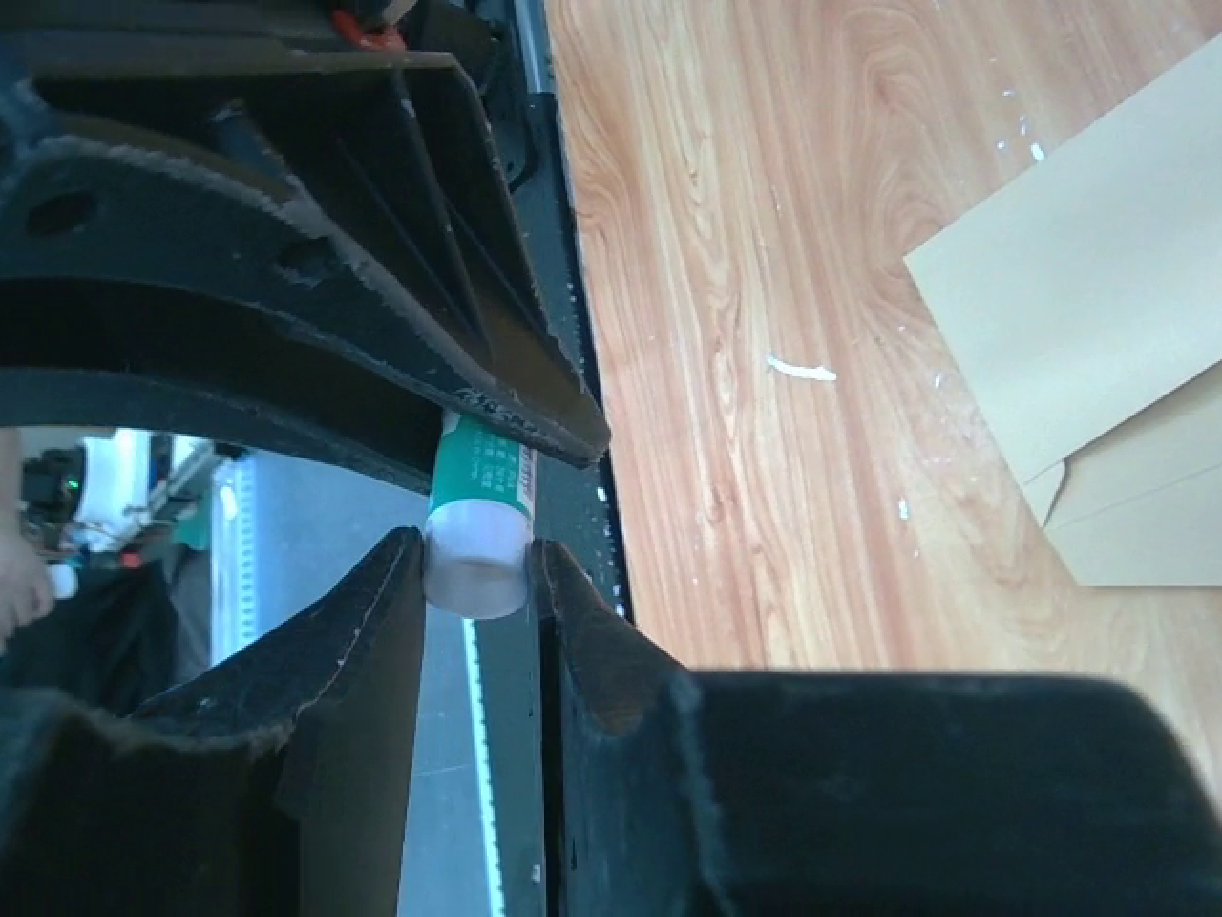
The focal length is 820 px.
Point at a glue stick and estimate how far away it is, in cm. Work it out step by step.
Pixel: (480, 501)
Edge pixels: (429, 512), (532, 522)
Apparent size = sqrt((532 - 429)^2 + (522 - 512)^2) = 103 px
Physical size ≈ 1.8 cm
Depth = focal length * physical size / apparent size = 820 * 1.8 / 103 = 14.3 cm
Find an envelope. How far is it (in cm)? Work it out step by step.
Pixel: (1121, 285)
Edge pixels: (1116, 107), (1116, 583)
Apparent size = 583 - 107 = 476 px
Physical size ≈ 14.4 cm
Depth = focal length * physical size / apparent size = 820 * 14.4 / 476 = 24.8 cm
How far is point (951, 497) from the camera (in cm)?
27.6
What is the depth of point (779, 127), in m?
0.35
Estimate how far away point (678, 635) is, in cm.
36.3
